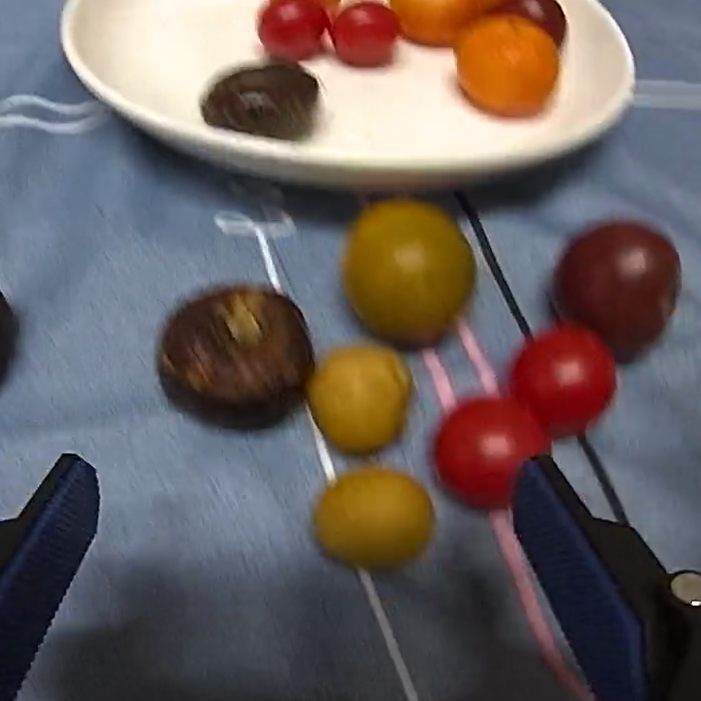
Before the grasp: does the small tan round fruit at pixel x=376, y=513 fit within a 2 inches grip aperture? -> yes
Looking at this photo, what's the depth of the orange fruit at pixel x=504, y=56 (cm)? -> Its depth is about 21.8 centimeters.
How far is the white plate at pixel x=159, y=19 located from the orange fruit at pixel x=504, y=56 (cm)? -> About 16.5 centimeters.
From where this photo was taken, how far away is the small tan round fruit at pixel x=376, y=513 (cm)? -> Somewhere near 12.9 centimeters.
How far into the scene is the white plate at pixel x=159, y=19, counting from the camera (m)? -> 0.275 meters or so.
